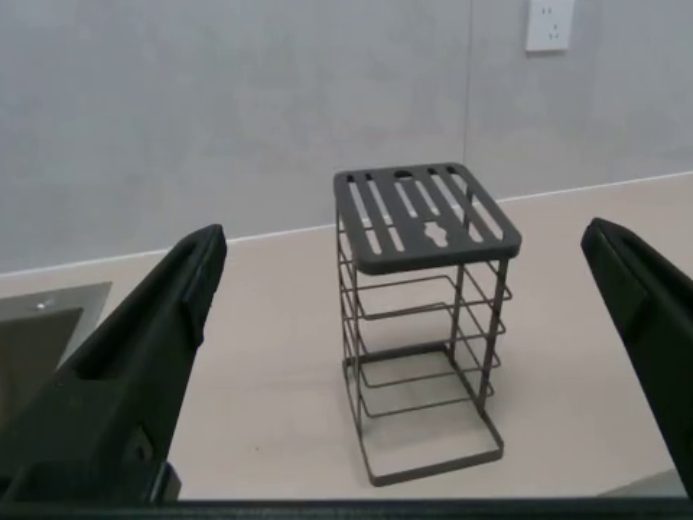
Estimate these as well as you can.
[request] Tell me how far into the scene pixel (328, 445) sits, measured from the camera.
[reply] 39 cm
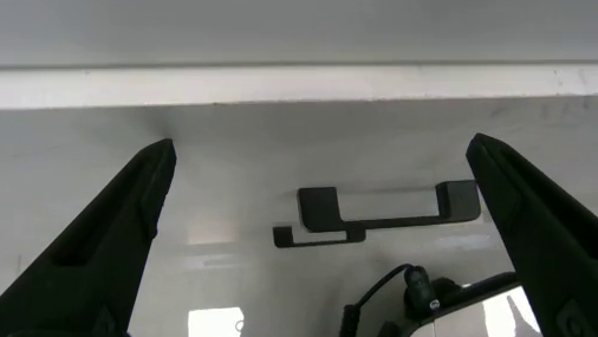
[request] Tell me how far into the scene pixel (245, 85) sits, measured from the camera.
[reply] 11 cm
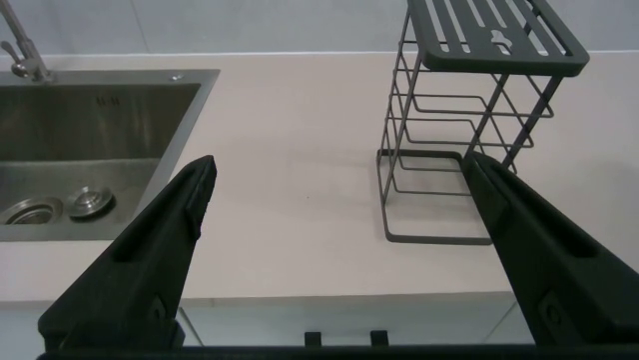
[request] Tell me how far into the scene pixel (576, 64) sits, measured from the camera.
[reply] 21 cm
